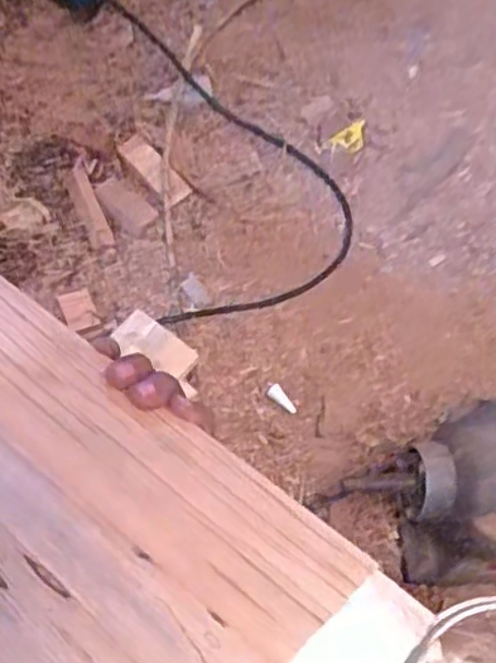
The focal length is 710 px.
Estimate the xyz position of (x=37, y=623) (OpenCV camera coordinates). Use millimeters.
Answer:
(-79, 109, 244)

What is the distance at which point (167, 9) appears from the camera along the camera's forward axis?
3.906 feet

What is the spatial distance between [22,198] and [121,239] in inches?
5.09

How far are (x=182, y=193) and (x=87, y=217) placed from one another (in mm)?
125

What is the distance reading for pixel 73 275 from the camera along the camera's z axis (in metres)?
0.821

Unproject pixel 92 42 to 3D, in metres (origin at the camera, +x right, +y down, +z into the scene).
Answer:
(-0.224, -0.385, 1.085)

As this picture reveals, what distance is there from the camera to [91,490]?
1.045ft

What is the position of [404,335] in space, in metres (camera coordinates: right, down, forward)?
(0.171, 0.013, 0.860)

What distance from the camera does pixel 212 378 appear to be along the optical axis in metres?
0.776

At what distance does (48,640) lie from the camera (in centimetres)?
23.8

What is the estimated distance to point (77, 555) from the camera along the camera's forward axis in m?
0.282

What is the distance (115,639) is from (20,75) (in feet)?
2.987

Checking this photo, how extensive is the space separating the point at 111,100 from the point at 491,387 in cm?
60.4

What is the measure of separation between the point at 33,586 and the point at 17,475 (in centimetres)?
6.7

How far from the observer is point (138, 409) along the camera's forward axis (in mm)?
377

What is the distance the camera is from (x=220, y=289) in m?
0.847

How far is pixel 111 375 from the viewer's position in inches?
15.23
